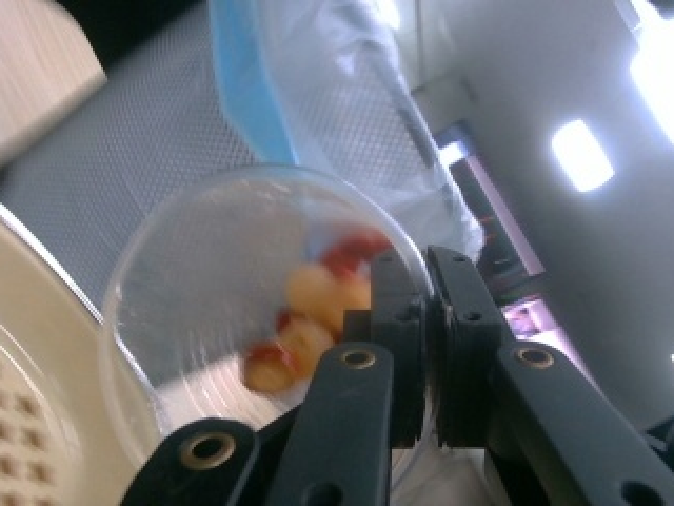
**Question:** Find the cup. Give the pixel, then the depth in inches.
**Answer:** (245,306), 6.5 in

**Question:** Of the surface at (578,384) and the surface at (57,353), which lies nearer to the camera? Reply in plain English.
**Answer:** The surface at (578,384) and the surface at (57,353) differ in depth, and the closer of them is the surface at (578,384).

